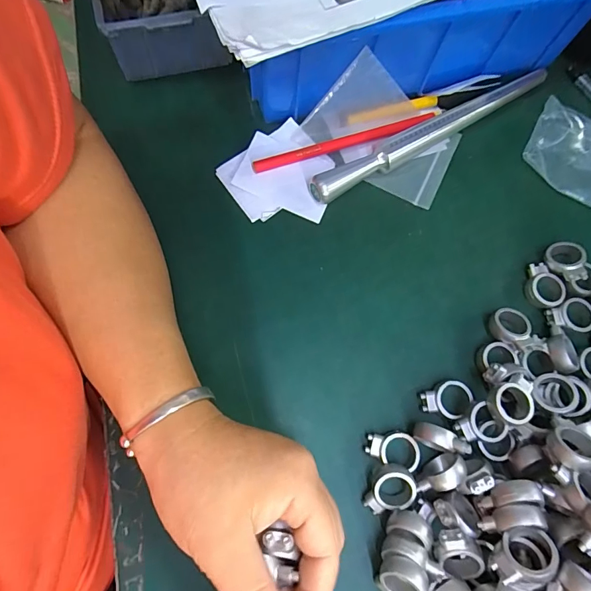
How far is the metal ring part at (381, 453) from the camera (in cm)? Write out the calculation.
Opposite edges: (366, 440), (420, 455)
True span parallel to the image plane ≈ 3.7 cm
Span in the image = √((420 - 366)² + (455 - 440)²) = 56 px
Focal length ≈ 390 px
Depth = focal length · true span / span in the image = 390 · 3.7 / 56 = 25.8 cm
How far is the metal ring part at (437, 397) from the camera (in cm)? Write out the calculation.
Opposite edges: (419, 399), (474, 399)
True span parallel to the image plane ≈ 3.7 cm
Span in the image = 474 - 419 = 55 px
Depth = focal length · true span / span in the image = 390 · 3.7 / 55 = 26.2 cm
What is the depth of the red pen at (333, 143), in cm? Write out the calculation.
Opposite edges: (252, 168), (432, 117)
True span parallel to the image plane ≈ 14.9 cm
Span in the image = √((432 - 252)² + (168 - 117)²) = 187 px
Depth = focal length · true span / span in the image = 390 · 14.9 / 187 = 31.1 cm
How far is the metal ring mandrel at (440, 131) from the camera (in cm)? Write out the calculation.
Opposite edges: (311, 194), (547, 74)
True span parallel to the image plane ≈ 21.3 cm
Span in the image = √((547 - 311)² + (194 - 74)²) = 265 px
Depth = focal length · true span / span in the image = 390 · 21.3 / 265 = 31.3 cm
